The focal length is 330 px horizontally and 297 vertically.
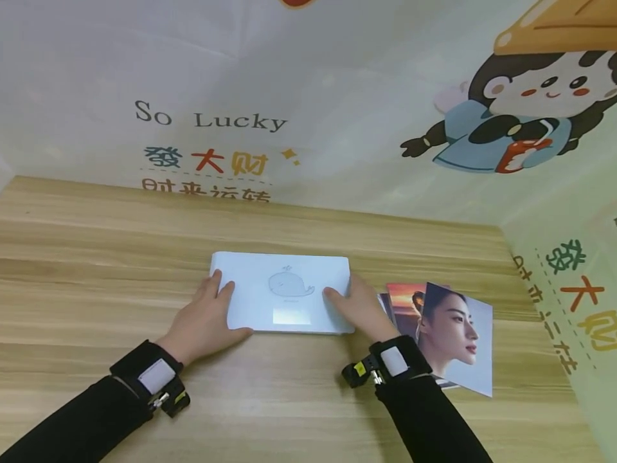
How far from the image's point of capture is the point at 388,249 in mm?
670

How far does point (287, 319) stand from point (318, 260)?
0.126 metres

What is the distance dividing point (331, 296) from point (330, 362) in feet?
0.368

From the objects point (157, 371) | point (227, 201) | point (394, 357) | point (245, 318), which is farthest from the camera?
point (227, 201)

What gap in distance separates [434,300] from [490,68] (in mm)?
410

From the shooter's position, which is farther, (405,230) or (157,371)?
(405,230)

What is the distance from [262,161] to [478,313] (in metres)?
0.488

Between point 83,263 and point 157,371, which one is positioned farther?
point 83,263

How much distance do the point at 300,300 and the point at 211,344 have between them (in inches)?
6.59

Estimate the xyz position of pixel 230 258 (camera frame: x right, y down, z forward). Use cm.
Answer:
(-13.3, 5.0, 55.5)

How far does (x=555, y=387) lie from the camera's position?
0.563 m

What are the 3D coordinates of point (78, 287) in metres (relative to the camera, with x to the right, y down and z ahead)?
(-0.364, 0.098, 0.507)

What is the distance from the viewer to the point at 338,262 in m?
0.585

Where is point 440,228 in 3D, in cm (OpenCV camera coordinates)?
(28.5, -0.7, 73.7)

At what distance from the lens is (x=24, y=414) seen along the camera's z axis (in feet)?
1.253

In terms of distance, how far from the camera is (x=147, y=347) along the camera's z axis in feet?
1.217

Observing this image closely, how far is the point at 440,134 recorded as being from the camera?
0.502 meters

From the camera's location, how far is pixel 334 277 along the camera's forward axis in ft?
1.853

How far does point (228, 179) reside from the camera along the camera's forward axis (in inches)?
23.93

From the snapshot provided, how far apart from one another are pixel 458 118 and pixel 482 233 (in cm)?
36.7

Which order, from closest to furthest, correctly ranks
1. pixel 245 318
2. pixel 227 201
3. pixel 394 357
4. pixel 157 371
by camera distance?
pixel 157 371, pixel 394 357, pixel 245 318, pixel 227 201

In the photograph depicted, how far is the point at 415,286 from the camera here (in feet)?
2.052

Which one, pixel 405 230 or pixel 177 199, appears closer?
pixel 177 199
